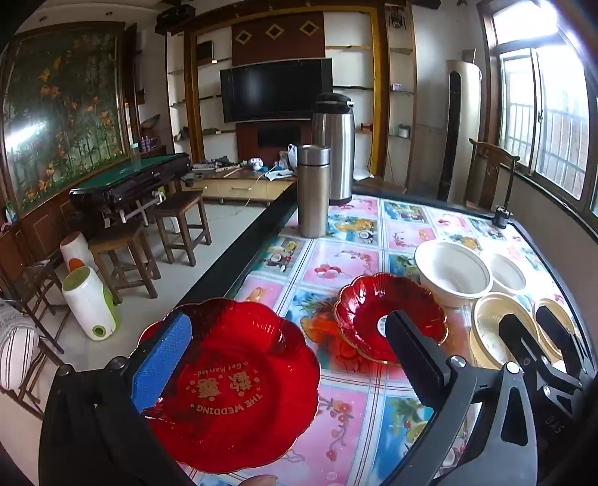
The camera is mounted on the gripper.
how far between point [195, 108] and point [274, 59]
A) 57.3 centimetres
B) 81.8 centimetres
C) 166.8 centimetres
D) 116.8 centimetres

D

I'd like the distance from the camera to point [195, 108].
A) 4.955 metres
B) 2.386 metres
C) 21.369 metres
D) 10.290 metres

B

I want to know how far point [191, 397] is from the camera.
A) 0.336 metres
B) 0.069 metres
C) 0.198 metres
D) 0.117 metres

C

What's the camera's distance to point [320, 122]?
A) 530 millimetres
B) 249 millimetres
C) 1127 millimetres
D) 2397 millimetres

A

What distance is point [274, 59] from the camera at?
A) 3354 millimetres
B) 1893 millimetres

B

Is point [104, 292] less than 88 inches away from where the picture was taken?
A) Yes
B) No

A

